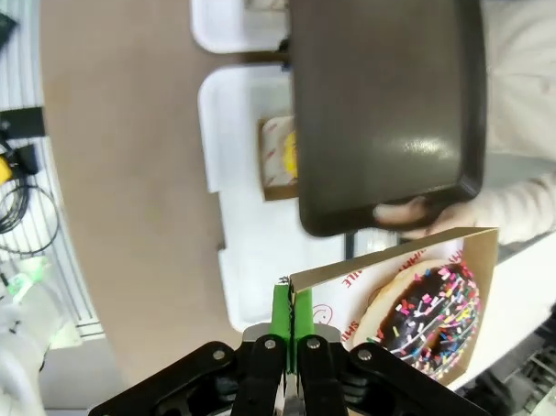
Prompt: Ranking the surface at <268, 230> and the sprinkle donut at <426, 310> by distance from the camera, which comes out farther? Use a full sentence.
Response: Measured from the camera, the farther of the surface at <268, 230> and the sprinkle donut at <426, 310> is the surface at <268, 230>.

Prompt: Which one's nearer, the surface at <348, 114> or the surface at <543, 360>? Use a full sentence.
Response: From the camera's viewpoint, the closer of the surface at <348, 114> and the surface at <543, 360> is the surface at <348, 114>.

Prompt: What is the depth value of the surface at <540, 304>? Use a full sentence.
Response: The z-distance from the camera to the surface at <540, 304> is 1.162 m.

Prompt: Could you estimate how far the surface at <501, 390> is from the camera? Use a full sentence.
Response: The z-distance from the camera to the surface at <501, 390> is 2.343 m.

